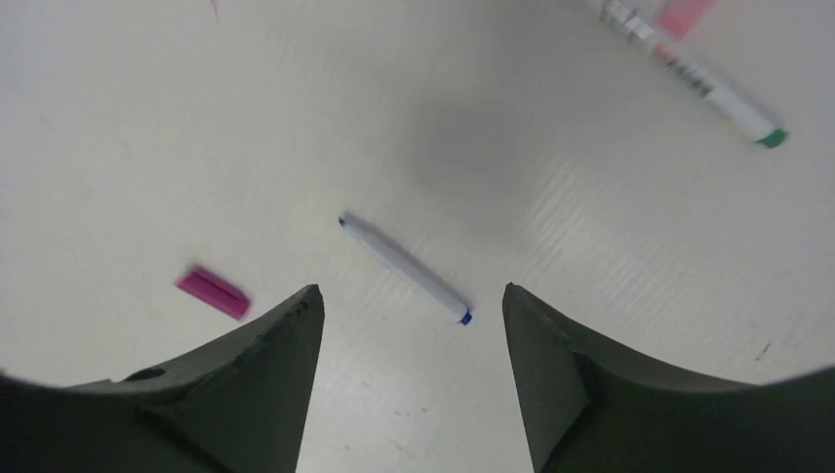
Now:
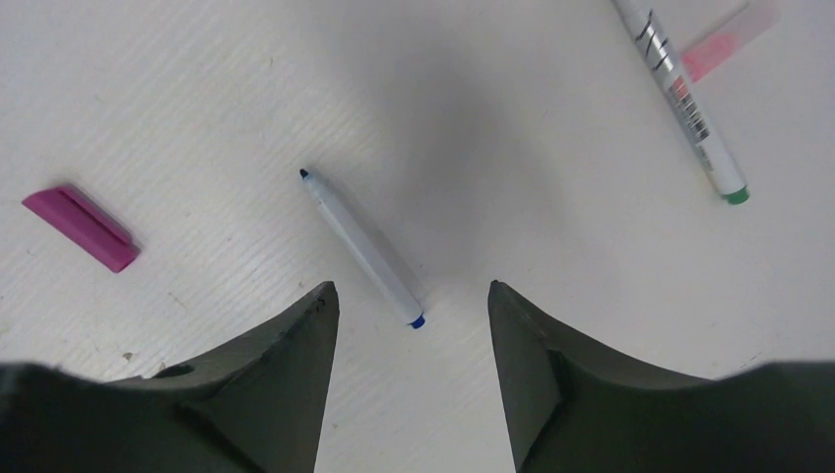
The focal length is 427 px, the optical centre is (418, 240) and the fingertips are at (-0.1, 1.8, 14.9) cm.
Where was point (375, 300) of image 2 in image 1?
[427, 306]
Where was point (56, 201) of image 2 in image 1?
[193, 281]
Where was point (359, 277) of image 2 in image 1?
[409, 291]
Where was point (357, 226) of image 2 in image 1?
[394, 252]
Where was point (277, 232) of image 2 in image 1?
[336, 271]
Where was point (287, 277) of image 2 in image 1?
[351, 304]
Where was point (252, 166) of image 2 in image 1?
[305, 226]
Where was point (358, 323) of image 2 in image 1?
[418, 327]
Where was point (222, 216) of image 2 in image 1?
[296, 267]
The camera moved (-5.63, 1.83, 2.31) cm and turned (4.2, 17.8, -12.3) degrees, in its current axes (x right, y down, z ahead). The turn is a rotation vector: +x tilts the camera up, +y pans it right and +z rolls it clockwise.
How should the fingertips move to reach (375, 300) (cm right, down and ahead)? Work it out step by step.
Match in image 1: (427, 306)
Lens distortion: small
With the camera's turn undone = (427, 306) rotated by (-4.2, -17.8, 12.3) degrees = (272, 328)
Parallax in x = 272 - 375 = -103 px
Pixels from centre = 272 - 418 = -146 px
Depth = (focal length · move right - pixels from centre · move ahead) / parallax = (427 · (-5.63) - (-146) · 2.31) / (-103) = (-2404.01 - (-337.26)) / (-103) = -2066.75 / (-103) = 20.1 cm
Right of the camera = (x - centre x) · depth / focal length = (375 - 418) · 20.1 / 427 = -2.0 cm
Down from the camera = (y - centre y) · depth / focal length = (300 - 240) · 20.1 / 427 = 2.8 cm
Offset = (right, down, depth) - fingertips = (-2.0, 2.8, 20.1) - (-0.1, 1.8, 14.9) = (-1.9, 1.0, 5.2) cm
Between the fingers? no
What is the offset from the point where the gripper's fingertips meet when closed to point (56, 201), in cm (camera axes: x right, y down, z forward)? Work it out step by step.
Match in image 1: (193, 281)
Lens distortion: small
With the camera's turn undone = (193, 281) rotated by (-4.2, -17.8, 12.3) degrees = (-28, 249)
Parallax in x = -28 - 56 = -84 px
Pixels from centre = -28 - 418 = -446 px
Depth = (focal length · move right - pixels from centre · move ahead) / parallax = (427 · (-5.63) - (-446) · 2.31) / (-84) = (-2404.01 - (-1030.26)) / (-84) = -1373.75 / (-84) = 16.4 cm
Right of the camera ≈ -14.1 cm
Down from the camera ≈ -1.5 cm
Offset = (right, down, depth) - fingertips = (-14.1, -1.5, 16.4) - (-0.1, 1.8, 14.9) = (-14.0, -3.3, 1.5) cm
Between the fingers? no
